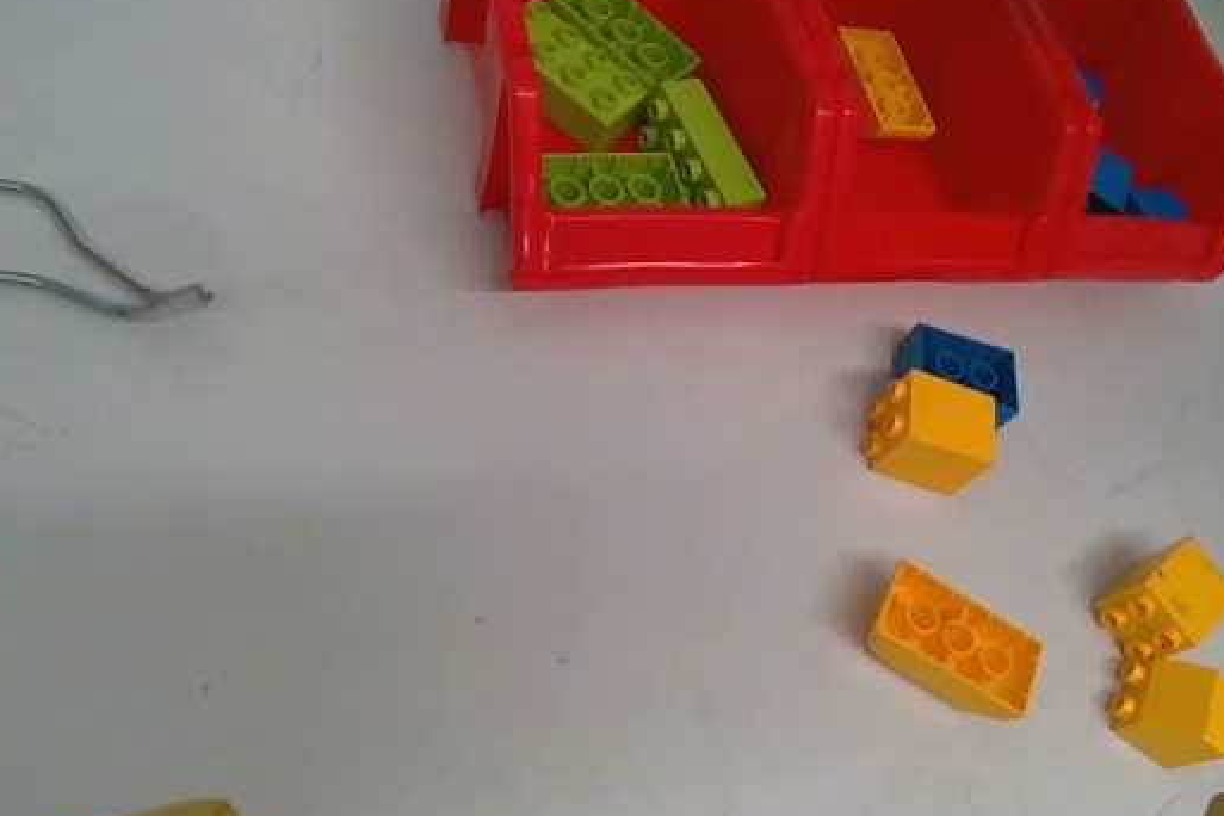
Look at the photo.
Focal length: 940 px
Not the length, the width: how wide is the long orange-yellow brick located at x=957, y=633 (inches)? Maybe 1.4 in.
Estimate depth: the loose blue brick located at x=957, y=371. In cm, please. Roughly 39.0 cm.
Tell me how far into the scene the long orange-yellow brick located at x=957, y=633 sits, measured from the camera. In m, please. Roughly 0.340 m from the viewpoint.
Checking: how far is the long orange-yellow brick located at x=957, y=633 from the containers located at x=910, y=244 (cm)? Roughly 16.0 cm.
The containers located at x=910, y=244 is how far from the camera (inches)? Somewhere near 15.2 in.
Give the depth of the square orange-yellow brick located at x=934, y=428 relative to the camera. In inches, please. 14.2 in.
